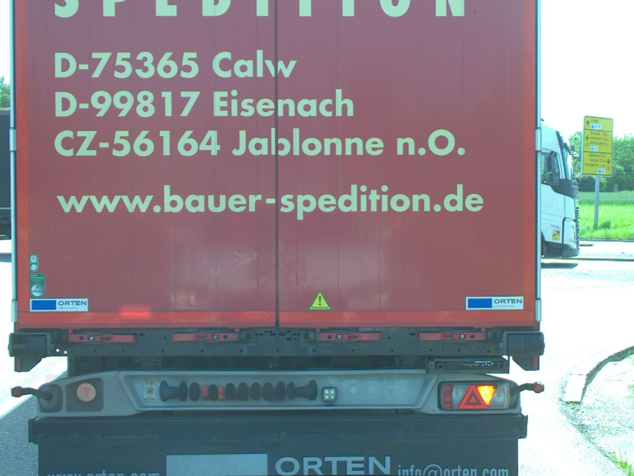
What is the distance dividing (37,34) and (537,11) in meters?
2.39

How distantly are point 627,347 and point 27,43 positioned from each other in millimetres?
10247

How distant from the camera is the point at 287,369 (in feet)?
31.0

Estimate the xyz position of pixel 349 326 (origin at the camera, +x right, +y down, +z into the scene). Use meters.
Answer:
(0.15, 0.42, 6.46)

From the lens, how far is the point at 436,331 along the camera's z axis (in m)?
6.45

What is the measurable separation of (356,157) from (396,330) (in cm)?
87

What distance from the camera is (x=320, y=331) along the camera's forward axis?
644 cm

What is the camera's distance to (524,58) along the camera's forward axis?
21.2 feet

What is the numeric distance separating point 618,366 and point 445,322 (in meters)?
7.04

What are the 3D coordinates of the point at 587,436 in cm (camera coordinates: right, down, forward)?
(184, 134, 924)

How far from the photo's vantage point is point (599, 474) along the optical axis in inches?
318

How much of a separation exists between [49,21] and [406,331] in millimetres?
2235

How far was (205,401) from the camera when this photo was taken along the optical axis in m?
6.78

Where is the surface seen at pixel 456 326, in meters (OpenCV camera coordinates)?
(0.66, 0.42, 6.46)

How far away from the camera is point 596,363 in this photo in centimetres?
1321

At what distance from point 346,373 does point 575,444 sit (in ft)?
5.24

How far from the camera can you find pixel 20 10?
644cm

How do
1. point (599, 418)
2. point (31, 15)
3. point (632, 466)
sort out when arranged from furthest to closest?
point (599, 418) → point (632, 466) → point (31, 15)

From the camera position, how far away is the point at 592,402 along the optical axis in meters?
10.8

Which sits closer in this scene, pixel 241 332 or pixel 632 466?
pixel 241 332

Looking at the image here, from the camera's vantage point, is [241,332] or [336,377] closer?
[241,332]

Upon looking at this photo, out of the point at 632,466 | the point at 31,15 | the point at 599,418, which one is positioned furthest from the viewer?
the point at 599,418
